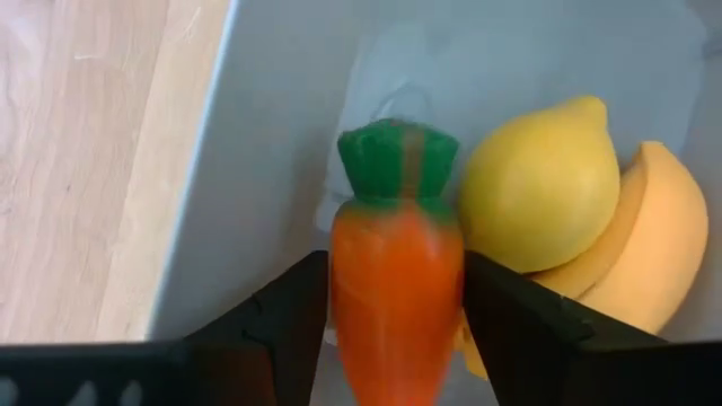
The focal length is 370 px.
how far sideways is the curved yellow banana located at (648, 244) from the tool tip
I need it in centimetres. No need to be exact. Something like 7 centimetres right.
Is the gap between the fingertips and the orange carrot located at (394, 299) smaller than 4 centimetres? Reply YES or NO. YES
